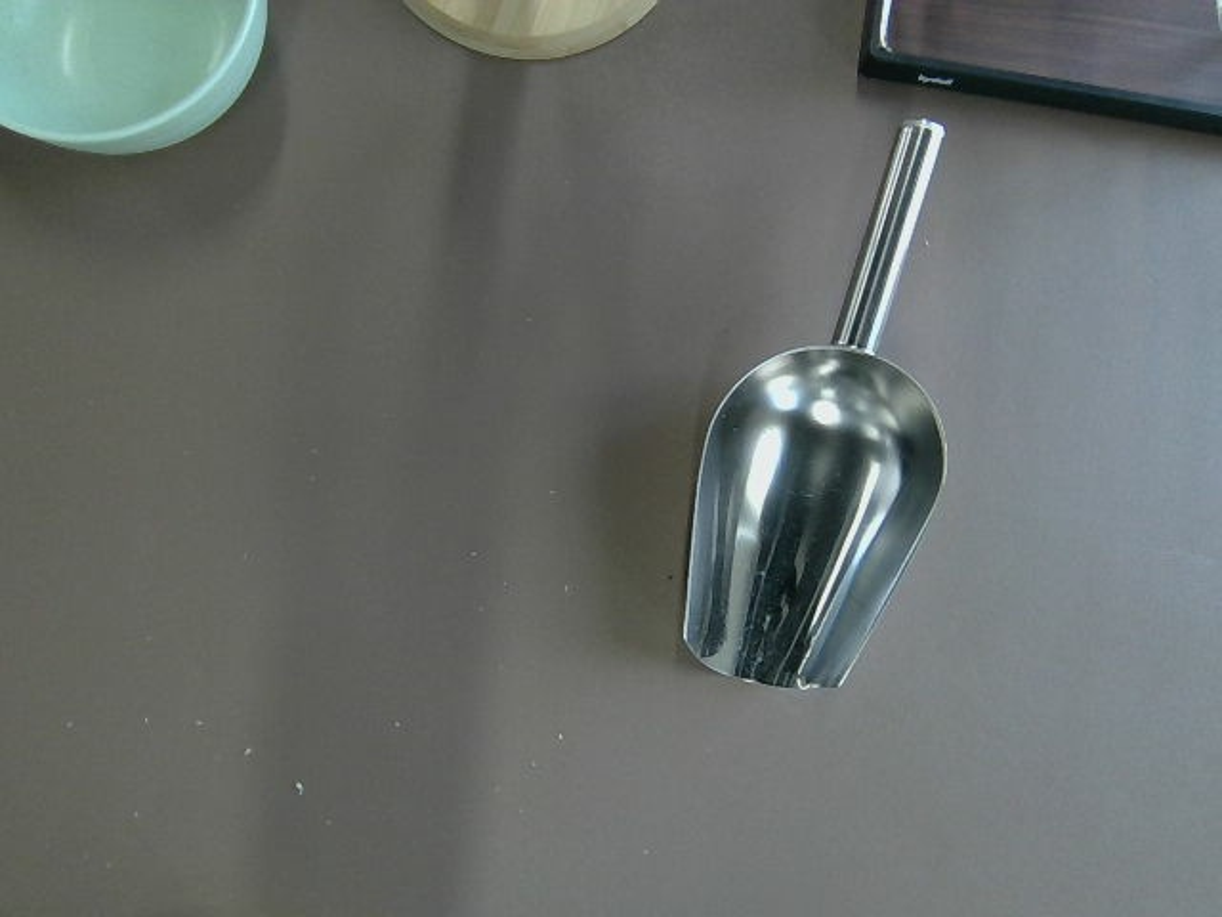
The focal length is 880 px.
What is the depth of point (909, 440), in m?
0.35
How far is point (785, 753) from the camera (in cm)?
38.5
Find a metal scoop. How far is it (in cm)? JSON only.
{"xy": [825, 447], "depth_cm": 36.6}
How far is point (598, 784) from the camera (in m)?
0.38
